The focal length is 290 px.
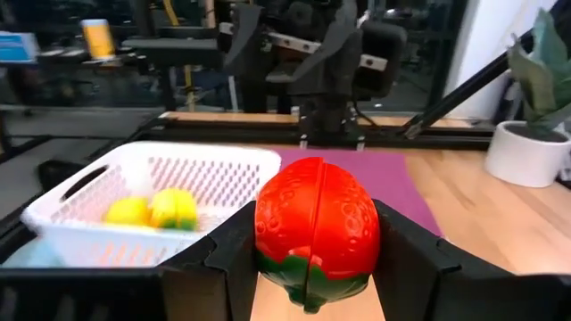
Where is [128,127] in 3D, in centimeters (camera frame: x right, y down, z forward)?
(-148.3, -32.9, 266.1)

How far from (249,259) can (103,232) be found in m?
0.176

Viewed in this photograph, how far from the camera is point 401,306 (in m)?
0.075

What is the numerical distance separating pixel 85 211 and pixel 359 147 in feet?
1.365

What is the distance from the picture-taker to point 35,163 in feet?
6.656

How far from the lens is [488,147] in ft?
1.763

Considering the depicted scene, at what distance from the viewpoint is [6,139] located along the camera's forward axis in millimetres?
2094

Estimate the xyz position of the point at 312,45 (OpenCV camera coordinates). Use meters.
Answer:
(0.023, -0.110, 0.269)

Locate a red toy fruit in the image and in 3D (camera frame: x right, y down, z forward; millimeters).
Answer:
[318, 226], at (8, 17, 78)

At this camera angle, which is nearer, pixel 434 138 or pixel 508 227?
pixel 508 227

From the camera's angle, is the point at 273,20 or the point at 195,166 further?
the point at 195,166

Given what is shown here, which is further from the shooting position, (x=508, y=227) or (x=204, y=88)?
(x=204, y=88)

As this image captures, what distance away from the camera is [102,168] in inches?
11.77

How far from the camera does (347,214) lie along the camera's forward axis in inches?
3.18

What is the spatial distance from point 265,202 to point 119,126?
3.083 m

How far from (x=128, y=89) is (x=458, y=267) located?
3.714m

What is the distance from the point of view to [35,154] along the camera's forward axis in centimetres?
215.3

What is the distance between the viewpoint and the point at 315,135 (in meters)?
0.530
